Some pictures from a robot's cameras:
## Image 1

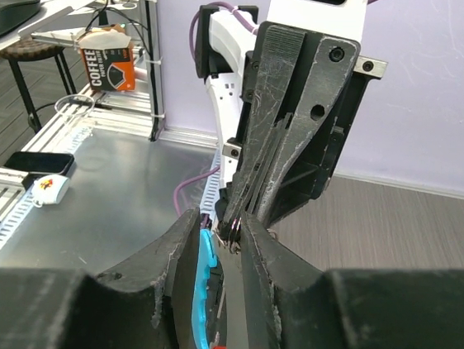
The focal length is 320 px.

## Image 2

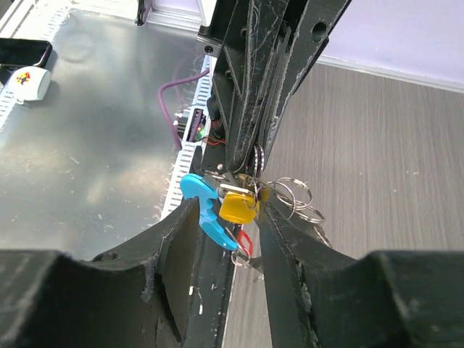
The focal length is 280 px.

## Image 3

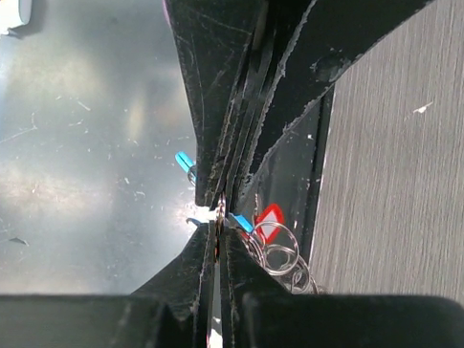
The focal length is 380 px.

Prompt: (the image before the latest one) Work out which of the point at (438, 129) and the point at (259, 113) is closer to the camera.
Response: The point at (259, 113).

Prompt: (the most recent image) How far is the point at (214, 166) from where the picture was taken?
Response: Around 12.1 centimeters.

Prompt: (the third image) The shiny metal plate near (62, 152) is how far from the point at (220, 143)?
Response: Around 45.0 centimeters.

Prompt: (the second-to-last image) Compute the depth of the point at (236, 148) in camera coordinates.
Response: Around 15.0 centimeters.

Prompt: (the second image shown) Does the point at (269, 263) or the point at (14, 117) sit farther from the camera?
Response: The point at (14, 117).

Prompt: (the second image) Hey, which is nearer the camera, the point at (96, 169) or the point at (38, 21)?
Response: The point at (96, 169).

